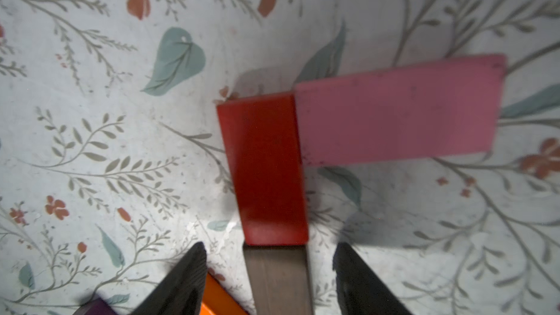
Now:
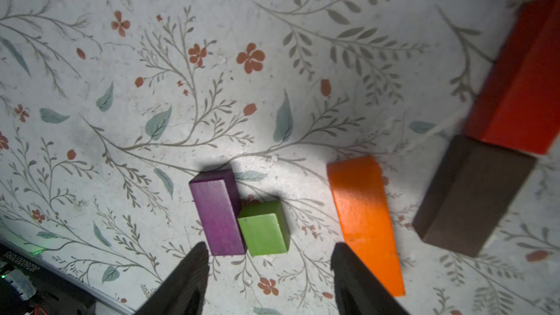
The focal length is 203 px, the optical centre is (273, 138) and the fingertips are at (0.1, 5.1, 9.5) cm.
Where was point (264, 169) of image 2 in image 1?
[124, 291]
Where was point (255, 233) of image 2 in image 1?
out of view
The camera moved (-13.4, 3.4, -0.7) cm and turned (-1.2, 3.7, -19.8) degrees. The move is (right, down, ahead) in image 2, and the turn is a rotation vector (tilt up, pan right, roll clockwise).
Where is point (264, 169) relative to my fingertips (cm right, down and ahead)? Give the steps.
Match in image 1: (124, 291)
Lens distortion: small
Corrected for the turn = (124, 291) rotated by (1.2, -3.7, 19.8) degrees = (60, 229)
Parallax in x = 60 - 264 = -204 px
Pixels from centre = 60 - 273 = -213 px
Depth = (focal length × move right - pixels from centre × move ahead) / parallax = (203 × (-13.4) - (-213) × (-0.7)) / (-204) = (-2720.2 - 149.1) / (-204) = -2869.3 / (-204) = 14.1 cm
Right of the camera ≈ -0.6 cm
Down from the camera ≈ 2.0 cm
Offset = (right, down, depth) - fingertips = (-0.6, 2.0, 14.1) - (0.1, 5.1, 9.5) = (-0.7, -3.1, 4.6) cm
Between the fingers? no
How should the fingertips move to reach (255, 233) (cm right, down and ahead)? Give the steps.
Match in image 1: out of view, so can't triangulate
Estimated depth ≈ 14.1 cm
Right of the camera ≈ -1.3 cm
Down from the camera ≈ 6.2 cm
Offset = (right, down, depth) - fingertips = (-1.3, 6.2, 14.1) - (0.1, 5.1, 9.5) = (-1.4, 1.1, 4.6) cm
Between the fingers? no
